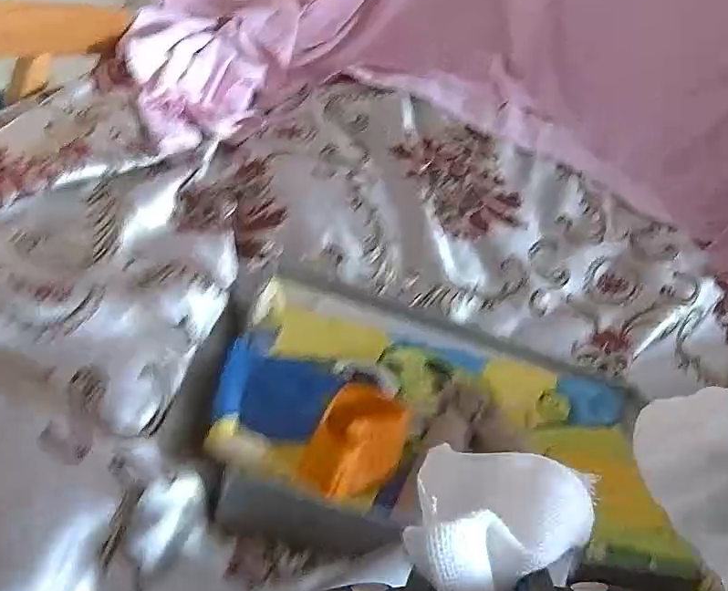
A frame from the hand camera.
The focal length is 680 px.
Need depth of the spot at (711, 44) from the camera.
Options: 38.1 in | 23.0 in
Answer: 38.1 in
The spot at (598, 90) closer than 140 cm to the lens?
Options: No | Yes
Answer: Yes
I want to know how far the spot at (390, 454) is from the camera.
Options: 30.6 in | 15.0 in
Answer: 15.0 in
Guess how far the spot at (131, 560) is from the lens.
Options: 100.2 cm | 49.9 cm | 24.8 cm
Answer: 24.8 cm
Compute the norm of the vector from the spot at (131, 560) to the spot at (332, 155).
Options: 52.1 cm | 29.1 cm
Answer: 52.1 cm
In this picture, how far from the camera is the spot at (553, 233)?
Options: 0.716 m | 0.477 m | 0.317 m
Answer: 0.716 m
